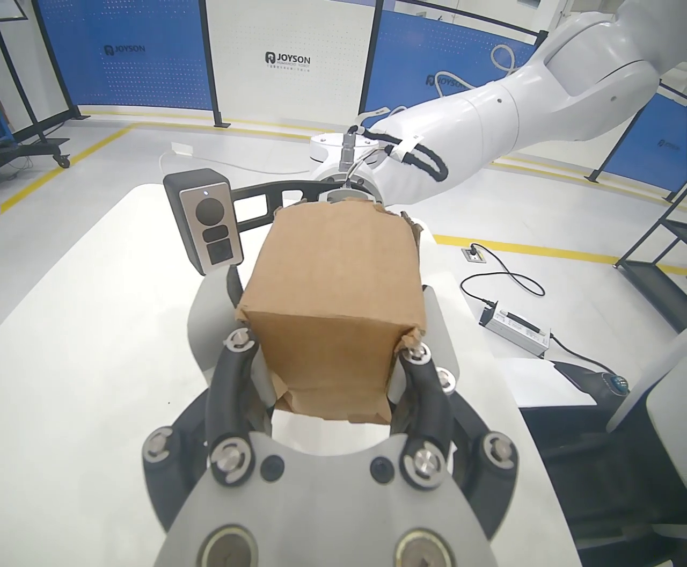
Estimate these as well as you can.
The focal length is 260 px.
Camera distance of the spot at pixel (454, 84)?
[A] 59 centimetres
[B] 438 centimetres
[C] 115 centimetres
[D] 225 centimetres
D
What's the z-distance of the spot at pixel (365, 299) from the camera?
[A] 14 centimetres
[B] 21 centimetres
[C] 9 centimetres
C
Please tell me the depth of the spot at pixel (370, 406) as seen from the camera.
[A] 2 centimetres
[B] 4 centimetres
[C] 12 centimetres
[D] 7 centimetres
C
Tell me the distance from the viewpoint to the carton at (331, 301).
[A] 4 centimetres
[B] 9 centimetres
B
Which sits closer to the camera, the spot at pixel (322, 14) or the spot at pixel (350, 139), in this frame?
[A] the spot at pixel (350, 139)
[B] the spot at pixel (322, 14)
A
What's the camera depth reading for the spot at pixel (389, 95)?
[A] 453 centimetres
[B] 236 centimetres
[C] 122 centimetres
[D] 64 centimetres
B
Not the pixel distance, the real one: how far is the spot at pixel (454, 84) from the carton at (331, 301)?
[A] 642 centimetres
[B] 309 centimetres
B
How far is the spot at pixel (313, 213) from me, looking through this camera?
[A] 9 centimetres
[B] 6 centimetres
[C] 19 centimetres
[D] 13 centimetres
D
